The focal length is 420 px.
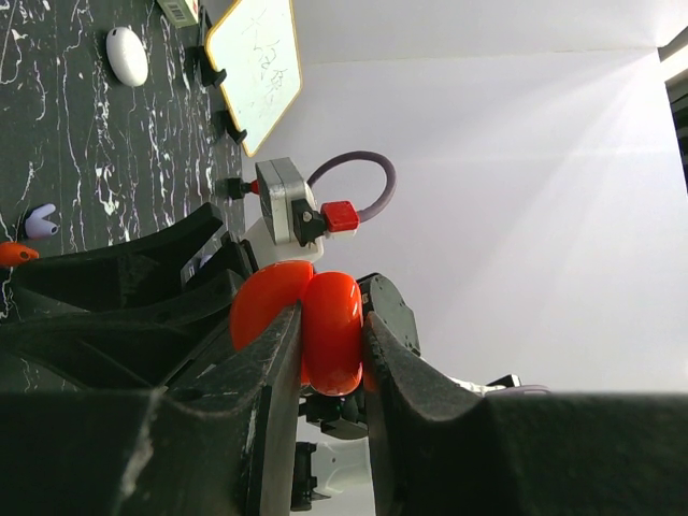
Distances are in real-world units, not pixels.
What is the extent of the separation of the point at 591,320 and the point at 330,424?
779mm

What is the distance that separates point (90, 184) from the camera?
330 millimetres

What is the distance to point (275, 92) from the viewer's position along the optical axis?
2.695ft

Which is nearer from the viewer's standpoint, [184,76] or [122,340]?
[122,340]

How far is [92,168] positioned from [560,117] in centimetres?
94.1

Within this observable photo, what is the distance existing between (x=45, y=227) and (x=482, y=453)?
29.4 cm

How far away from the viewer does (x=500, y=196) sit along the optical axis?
911 millimetres

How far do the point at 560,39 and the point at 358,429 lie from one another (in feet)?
3.152

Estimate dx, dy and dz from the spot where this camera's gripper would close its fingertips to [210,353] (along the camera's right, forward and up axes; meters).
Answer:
(-0.071, 0.095, -0.035)

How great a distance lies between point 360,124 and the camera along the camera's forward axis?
3.073 ft

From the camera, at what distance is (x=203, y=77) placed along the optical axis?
0.627m

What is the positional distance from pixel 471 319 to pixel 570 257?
0.251 m

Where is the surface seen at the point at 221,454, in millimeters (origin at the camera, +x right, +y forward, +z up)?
(-14, 52, -24)

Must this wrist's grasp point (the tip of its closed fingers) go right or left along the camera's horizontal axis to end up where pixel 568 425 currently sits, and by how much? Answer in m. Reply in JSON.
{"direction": "right", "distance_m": 0.020}

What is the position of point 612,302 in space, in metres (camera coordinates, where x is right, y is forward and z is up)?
(0.586, 0.886, -0.089)

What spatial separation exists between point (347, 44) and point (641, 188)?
702 mm

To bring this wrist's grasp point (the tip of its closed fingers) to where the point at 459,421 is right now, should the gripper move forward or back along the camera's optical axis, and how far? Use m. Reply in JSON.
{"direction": "back", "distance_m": 0.108}

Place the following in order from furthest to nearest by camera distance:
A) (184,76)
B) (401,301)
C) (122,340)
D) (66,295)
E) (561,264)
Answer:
(561,264) > (184,76) > (401,301) > (66,295) > (122,340)

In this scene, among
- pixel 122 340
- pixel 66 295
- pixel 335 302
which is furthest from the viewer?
pixel 66 295

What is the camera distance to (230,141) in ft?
2.634

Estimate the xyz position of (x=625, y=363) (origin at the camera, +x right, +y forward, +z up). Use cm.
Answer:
(61.1, 88.1, -21.8)

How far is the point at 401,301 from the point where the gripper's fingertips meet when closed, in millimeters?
162

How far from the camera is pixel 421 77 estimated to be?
3.094 feet

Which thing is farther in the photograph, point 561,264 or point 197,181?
point 561,264

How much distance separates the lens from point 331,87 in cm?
94.5

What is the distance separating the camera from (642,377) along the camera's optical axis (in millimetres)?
880

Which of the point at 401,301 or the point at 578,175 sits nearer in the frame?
the point at 401,301
